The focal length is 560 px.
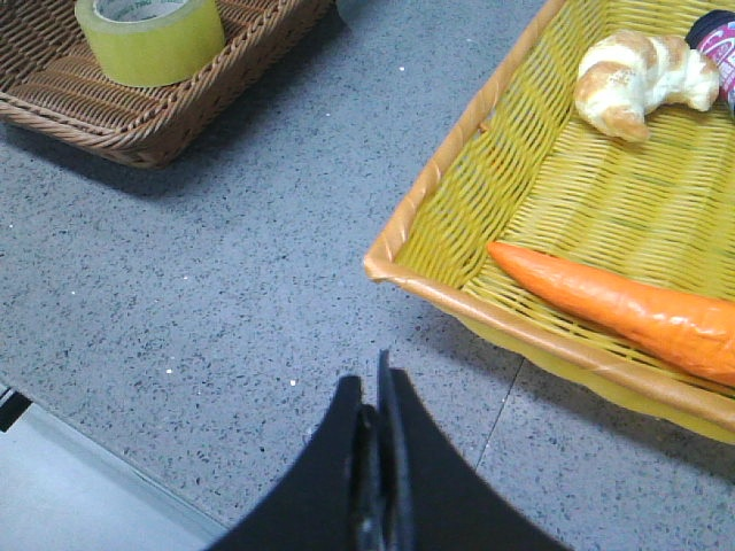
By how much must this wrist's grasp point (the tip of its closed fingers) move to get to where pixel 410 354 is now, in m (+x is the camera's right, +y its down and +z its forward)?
(0.024, 0.021, 0.209)

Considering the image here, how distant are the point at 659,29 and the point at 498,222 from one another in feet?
0.77

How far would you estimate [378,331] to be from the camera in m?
0.34

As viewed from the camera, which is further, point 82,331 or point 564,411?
point 82,331

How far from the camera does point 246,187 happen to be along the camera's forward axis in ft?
1.36

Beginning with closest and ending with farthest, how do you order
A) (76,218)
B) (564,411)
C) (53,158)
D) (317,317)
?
(564,411)
(317,317)
(76,218)
(53,158)

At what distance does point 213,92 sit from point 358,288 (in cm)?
18.4

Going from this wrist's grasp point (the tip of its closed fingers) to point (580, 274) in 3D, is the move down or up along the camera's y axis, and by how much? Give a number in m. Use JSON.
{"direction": "up", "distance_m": 0.025}

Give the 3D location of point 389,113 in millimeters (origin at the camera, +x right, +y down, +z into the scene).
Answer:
(21, -121, 458)

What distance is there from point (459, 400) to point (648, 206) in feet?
0.61

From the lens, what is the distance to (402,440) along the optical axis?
0.280 feet

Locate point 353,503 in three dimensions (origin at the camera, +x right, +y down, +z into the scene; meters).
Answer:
(-0.001, 0.030, 0.071)

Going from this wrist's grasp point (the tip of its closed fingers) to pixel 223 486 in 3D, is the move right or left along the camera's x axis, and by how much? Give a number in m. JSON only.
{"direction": "left", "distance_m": 0.074}

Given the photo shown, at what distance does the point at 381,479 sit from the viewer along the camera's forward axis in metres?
0.10

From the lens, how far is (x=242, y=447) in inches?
11.78

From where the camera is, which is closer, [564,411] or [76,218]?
[564,411]

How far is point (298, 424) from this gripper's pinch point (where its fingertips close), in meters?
0.20

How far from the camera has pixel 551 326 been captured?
313mm

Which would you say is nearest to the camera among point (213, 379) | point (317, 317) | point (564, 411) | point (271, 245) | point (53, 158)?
point (564, 411)

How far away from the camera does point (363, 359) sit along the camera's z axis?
1.069ft

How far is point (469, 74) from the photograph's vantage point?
0.48 metres

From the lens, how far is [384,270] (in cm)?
26.3

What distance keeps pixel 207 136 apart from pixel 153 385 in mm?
213

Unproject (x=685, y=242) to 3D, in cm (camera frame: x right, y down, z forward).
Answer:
(19.7, -1.2, 35.0)

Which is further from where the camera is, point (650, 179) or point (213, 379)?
point (650, 179)

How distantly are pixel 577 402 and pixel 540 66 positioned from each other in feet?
0.77

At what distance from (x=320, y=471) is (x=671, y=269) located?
32.1 centimetres
